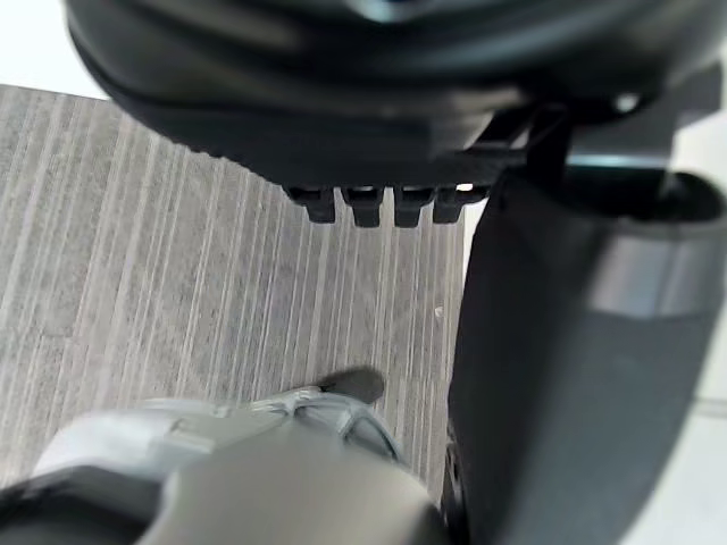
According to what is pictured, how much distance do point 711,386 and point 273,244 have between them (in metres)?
0.572

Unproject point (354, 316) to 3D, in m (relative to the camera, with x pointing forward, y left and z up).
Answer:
(0.604, 0.043, -0.049)

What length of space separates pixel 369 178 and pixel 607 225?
4.5 cm

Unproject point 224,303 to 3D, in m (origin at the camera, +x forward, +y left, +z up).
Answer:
(0.566, 0.257, -0.025)

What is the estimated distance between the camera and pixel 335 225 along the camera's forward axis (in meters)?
0.625

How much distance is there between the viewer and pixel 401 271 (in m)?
0.635

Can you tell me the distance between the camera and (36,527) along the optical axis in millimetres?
72

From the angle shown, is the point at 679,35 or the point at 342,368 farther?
the point at 342,368

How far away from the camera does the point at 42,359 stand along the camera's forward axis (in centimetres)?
50.2

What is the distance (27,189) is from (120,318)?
26.2 centimetres

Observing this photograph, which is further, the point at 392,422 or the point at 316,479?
the point at 392,422

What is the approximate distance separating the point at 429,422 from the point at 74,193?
2.318 feet

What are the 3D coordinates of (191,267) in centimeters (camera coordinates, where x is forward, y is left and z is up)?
(56.6, 31.2, 3.5)

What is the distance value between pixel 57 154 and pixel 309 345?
523mm

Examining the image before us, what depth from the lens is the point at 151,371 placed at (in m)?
0.528

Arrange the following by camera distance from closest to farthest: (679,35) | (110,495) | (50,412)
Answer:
(679,35) → (110,495) → (50,412)

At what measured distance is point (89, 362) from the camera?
1.685 ft

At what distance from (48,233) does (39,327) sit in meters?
0.149

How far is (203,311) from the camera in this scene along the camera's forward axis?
0.557m

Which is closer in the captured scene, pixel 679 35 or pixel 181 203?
pixel 679 35

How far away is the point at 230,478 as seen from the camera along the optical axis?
0.084 m

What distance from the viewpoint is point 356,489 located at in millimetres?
87

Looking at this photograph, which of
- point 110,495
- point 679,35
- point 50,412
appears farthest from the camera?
point 50,412
